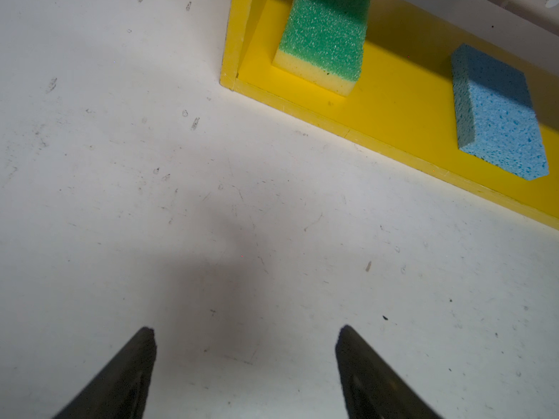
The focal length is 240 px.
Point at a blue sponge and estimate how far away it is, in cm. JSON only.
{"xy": [499, 135], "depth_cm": 20.8}
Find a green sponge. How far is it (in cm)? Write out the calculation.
Position in the image: (323, 39)
Opposite edges: (288, 19), (363, 44)
Size in the image = sqrt((363 - 288)**2 + (44 - 19)**2) = 79 px
Physical size ~ 6.5 cm
Distance = focal length * physical size / size in the image = 240 * 6.5 / 79 = 19.7 cm
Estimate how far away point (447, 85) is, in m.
0.239
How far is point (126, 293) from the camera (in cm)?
13.5
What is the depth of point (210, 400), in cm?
12.7
